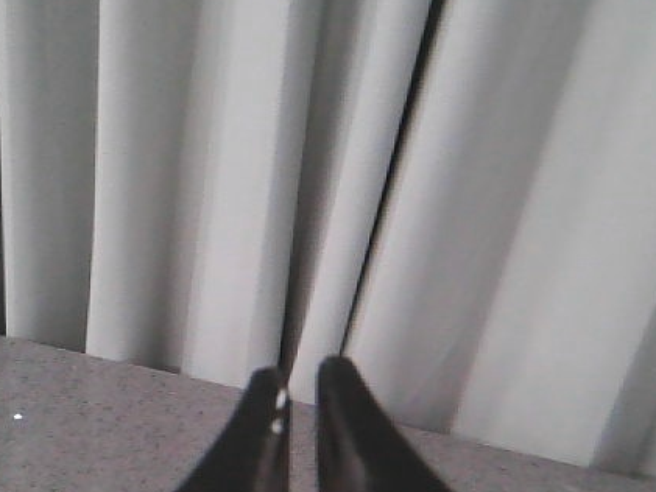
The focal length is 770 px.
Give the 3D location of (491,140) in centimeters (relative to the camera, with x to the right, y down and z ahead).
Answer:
(13.1, -8.4, 61.7)

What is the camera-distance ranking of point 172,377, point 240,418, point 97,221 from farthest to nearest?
point 172,377
point 97,221
point 240,418

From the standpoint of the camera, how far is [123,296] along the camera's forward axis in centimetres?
71.0

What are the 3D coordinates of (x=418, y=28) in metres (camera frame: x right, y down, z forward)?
(0.067, -0.162, 0.569)

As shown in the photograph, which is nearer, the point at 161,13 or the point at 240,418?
the point at 240,418

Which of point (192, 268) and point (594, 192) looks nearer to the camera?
point (594, 192)

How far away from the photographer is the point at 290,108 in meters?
0.600

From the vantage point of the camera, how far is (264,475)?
0.096 meters

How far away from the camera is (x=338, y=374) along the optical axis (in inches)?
4.49

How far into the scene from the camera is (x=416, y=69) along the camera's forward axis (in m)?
0.601

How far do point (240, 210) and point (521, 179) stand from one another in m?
0.236

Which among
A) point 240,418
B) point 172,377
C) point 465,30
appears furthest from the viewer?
point 172,377

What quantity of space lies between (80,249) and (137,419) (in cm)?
18.0

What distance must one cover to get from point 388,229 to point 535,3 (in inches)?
8.13

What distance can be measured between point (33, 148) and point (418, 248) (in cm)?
35.0

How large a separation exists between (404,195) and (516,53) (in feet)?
0.452

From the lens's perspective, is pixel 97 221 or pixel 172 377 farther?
pixel 172 377

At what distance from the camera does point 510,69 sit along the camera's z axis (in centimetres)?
59.1

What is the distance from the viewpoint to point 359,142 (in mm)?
606

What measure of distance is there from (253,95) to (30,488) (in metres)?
0.343

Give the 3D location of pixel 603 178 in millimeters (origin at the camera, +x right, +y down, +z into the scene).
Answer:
(216, -54, 612)

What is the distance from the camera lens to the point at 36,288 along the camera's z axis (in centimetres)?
74.0

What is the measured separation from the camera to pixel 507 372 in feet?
2.336
